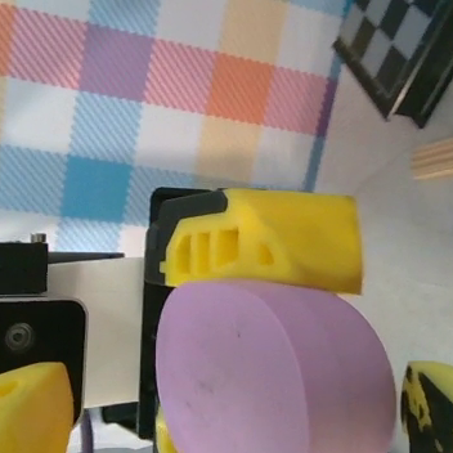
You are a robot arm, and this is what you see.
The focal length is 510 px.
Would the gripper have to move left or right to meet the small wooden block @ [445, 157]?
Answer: I'm going with right.
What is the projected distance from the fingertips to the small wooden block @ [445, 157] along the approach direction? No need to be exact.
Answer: About 35 cm.
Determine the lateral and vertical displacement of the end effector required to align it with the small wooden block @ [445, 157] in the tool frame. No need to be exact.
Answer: Shift 19 cm right and 9 cm down.
